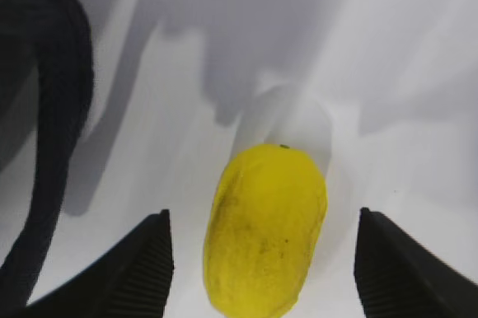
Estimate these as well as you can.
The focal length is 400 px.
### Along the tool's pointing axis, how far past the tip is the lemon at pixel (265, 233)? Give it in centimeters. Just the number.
1.6

